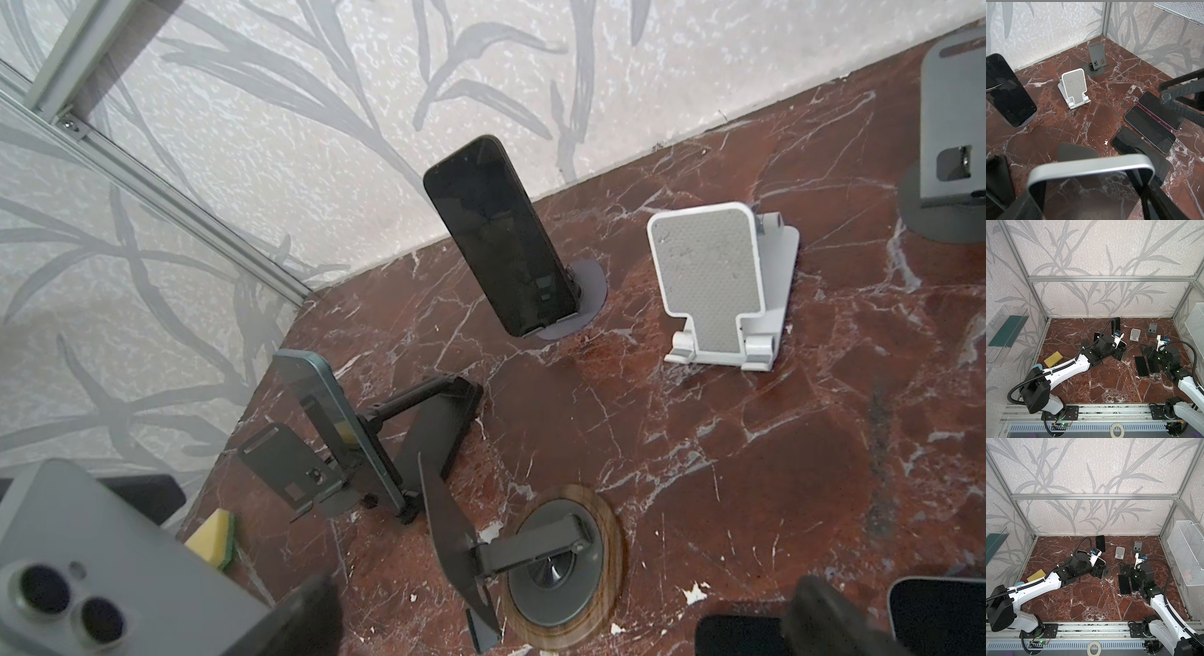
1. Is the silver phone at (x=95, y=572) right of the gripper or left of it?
left
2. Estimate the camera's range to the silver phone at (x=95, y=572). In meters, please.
0.144
